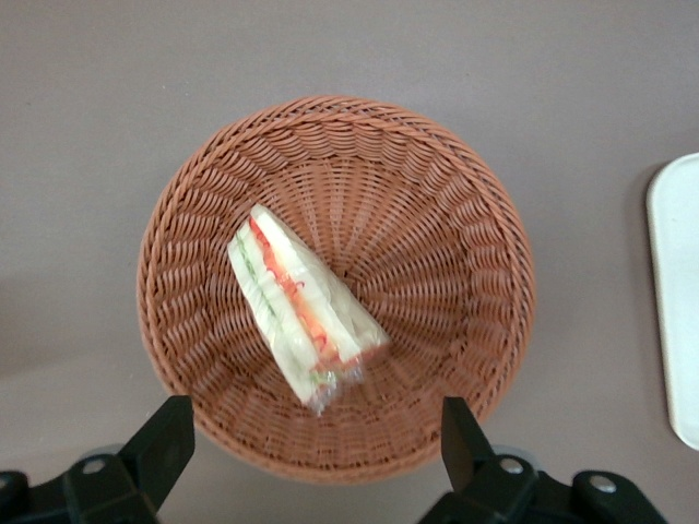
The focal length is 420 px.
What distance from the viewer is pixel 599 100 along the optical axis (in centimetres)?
33.9

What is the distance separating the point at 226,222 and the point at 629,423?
15.76 inches

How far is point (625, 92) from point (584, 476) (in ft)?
1.137

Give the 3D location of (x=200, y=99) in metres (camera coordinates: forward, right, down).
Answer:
(0.340, -0.123, -0.135)

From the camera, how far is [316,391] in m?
0.241

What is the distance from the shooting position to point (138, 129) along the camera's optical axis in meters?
0.344

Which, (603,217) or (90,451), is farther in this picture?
(90,451)

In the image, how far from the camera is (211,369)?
1.150ft

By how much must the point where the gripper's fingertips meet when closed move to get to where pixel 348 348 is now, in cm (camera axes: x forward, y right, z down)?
(8.0, 1.0, -0.6)

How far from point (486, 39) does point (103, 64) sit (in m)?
0.305

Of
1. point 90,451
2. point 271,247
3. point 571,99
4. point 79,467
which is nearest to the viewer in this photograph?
point 79,467

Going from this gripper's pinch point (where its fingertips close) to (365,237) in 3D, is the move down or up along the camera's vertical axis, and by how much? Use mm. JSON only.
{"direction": "up", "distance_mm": 77}

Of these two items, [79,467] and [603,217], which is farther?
[603,217]

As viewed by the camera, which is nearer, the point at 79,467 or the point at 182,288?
the point at 79,467

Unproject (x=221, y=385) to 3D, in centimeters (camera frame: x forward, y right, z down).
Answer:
(35.0, -10.9, 9.8)

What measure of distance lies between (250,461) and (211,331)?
11.0 cm

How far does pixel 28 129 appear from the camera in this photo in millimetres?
344

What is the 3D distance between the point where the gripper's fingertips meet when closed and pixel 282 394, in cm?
21.9

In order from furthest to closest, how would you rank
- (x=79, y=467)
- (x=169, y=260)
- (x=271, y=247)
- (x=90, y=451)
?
(x=90, y=451) → (x=169, y=260) → (x=271, y=247) → (x=79, y=467)

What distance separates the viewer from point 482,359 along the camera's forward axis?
333mm

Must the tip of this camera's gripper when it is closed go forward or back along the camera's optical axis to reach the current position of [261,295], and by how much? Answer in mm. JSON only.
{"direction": "forward", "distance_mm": 122}

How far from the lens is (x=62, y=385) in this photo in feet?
1.251

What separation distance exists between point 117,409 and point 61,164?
0.220 m

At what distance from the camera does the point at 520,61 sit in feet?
1.096

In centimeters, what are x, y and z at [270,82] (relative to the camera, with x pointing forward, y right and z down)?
(33.7, -6.6, -14.8)

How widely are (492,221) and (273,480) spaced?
306mm

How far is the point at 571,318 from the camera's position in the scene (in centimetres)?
36.9
